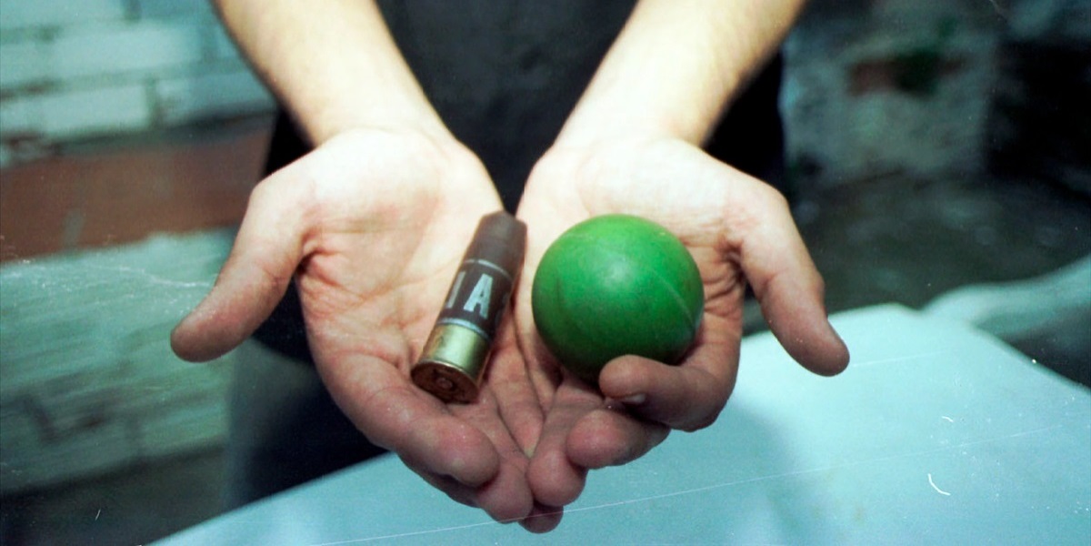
the brown plastic shell casing at (x=473, y=310) camera depth (meters):
0.424
the brown plastic shell casing at (x=473, y=310) end-to-end length (meters):
0.064
width of the brown plastic shell casing at (x=473, y=310) (meters):
0.019
the green rubber ball at (x=615, y=295) aperture needed (meters):
0.053
the green rubber ball at (x=615, y=295) z distance from camera (meters):
0.404
